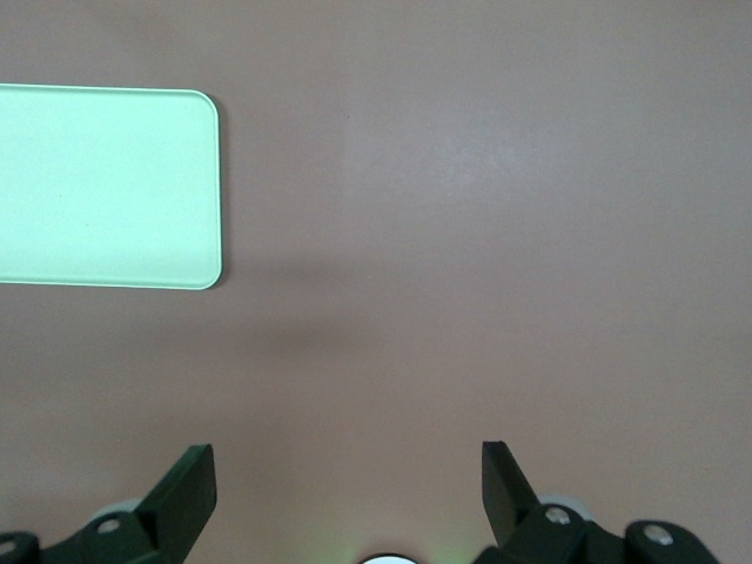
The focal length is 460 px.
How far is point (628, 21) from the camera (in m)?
0.570
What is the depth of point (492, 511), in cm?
13.1
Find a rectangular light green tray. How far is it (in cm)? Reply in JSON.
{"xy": [111, 169], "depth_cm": 61.4}
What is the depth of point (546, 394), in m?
0.662
